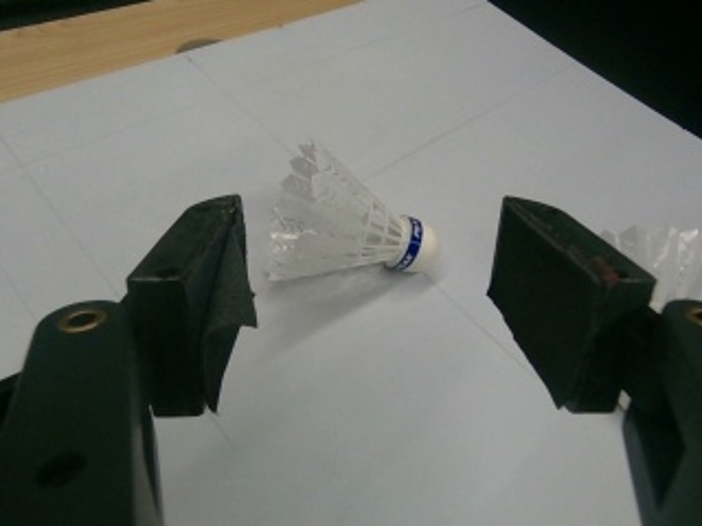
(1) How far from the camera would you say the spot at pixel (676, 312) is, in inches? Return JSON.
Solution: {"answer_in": 3.0}
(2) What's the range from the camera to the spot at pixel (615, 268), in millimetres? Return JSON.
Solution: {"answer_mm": 80}
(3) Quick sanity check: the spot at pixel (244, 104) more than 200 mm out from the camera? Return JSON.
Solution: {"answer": true}
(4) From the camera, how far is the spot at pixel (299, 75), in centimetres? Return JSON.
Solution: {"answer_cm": 31.9}
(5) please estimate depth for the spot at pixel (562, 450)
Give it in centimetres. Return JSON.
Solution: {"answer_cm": 19.9}
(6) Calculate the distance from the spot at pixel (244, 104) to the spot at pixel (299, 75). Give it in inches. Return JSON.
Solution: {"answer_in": 2.0}
